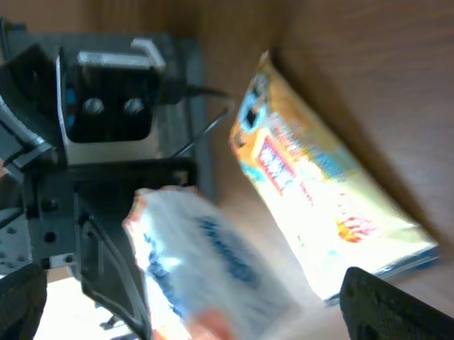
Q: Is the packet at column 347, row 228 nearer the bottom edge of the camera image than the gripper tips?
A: No.
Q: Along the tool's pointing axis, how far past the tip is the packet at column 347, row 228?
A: 126 mm.
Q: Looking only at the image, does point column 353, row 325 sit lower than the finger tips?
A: Yes.
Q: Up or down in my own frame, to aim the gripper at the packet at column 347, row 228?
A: Down.
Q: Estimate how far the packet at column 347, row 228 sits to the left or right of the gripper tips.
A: 119 mm right.
